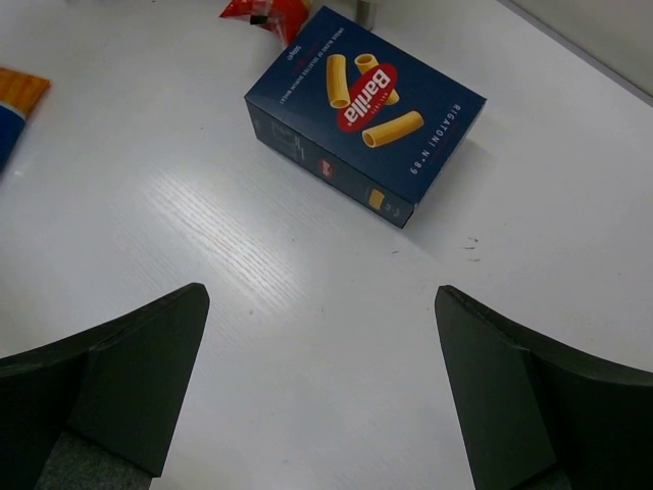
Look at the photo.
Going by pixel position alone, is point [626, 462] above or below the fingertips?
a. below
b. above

a

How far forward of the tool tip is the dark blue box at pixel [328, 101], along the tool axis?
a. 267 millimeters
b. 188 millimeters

a

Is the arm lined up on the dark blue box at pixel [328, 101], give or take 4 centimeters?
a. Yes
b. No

b

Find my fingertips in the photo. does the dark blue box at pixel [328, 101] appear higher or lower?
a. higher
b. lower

a

